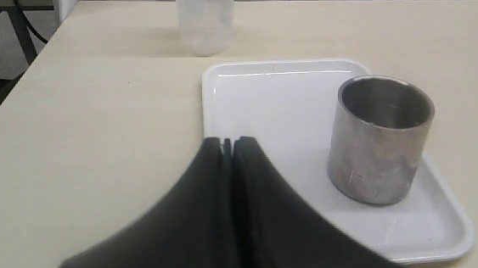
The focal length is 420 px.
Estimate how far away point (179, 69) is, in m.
0.509
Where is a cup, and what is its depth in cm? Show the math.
Position in the image: (383, 114)
Edge pixels: (361, 201), (392, 78)
Size in the image = √((392 - 361)² + (201 - 78)²) = 127 px
Actual size ≈ 10.5 cm
Depth = focal length · actual size / size in the image = 420 · 10.5 / 127 = 34.7 cm
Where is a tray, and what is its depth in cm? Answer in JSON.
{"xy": [281, 103], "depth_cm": 45.3}
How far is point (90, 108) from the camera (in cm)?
44.5
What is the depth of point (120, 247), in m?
0.062
